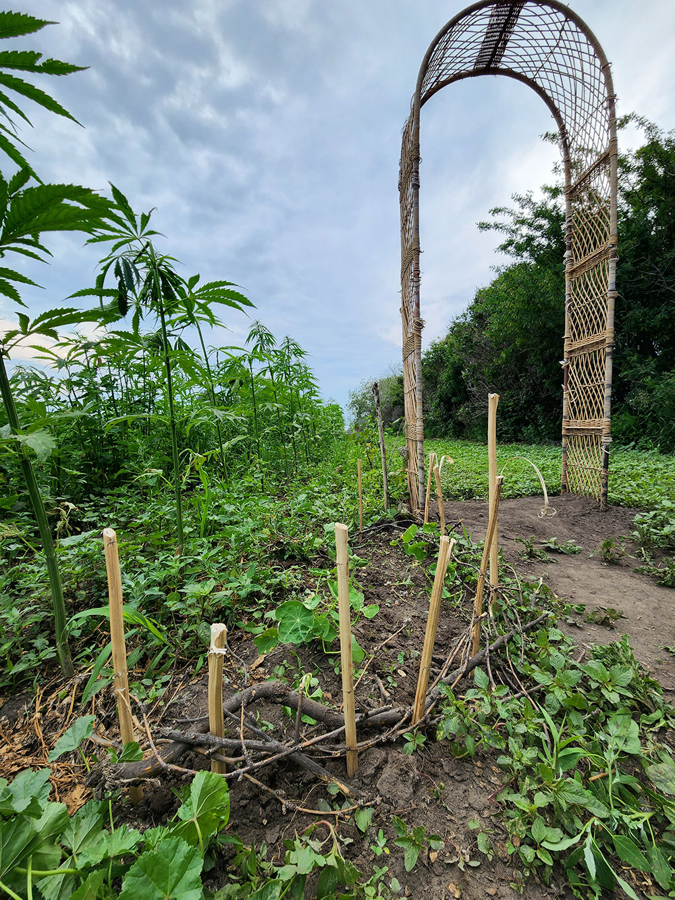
[request] Say whether the spot at (441, 755) is located less than 50 inches from the camera that shot this.
a) Yes
b) No
[reply] a)
[request] Is the broad green leaf near (204, 808) more in the foreground than the spot at (59, 772)?
a) Yes
b) No
[reply] a)
[request] How far is it from the bamboo stake near (120, 647) over to the broad green leaf near (204, 808)?
a) 4.3 inches
b) 8.5 inches
[reply] b)
[request] What's the camera depth reading for the bamboo stake near (120, 647)?
a) 47.2 inches
b) 11.1 inches
c) 97.1 inches
d) 22.9 inches
[reply] d)
[request] The spot at (38, 682) — depth?
a) 33.9 inches
b) 133.0 inches
c) 67.1 inches
[reply] a)
[request] The spot at (620, 686): more than 50 inches from the lens or not?
a) No
b) Yes
[reply] a)
